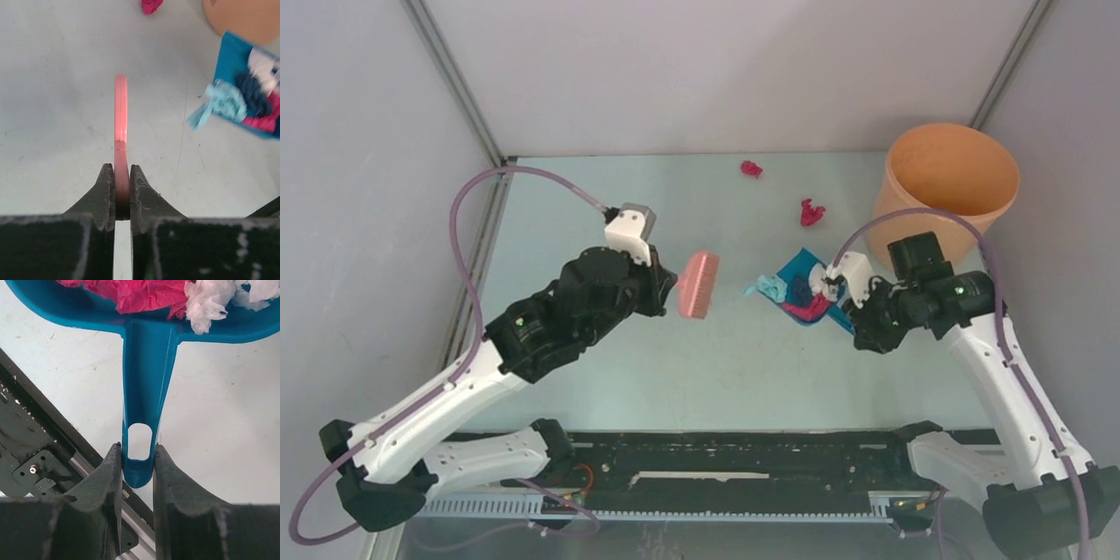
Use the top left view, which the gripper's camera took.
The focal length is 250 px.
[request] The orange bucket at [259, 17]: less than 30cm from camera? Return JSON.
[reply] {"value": false}
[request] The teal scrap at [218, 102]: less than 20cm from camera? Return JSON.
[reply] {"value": false}
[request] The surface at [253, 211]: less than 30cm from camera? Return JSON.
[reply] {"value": false}
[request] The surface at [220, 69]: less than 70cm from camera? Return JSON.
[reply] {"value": true}
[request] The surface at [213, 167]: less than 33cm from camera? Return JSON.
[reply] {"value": false}
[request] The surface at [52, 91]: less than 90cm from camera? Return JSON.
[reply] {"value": true}
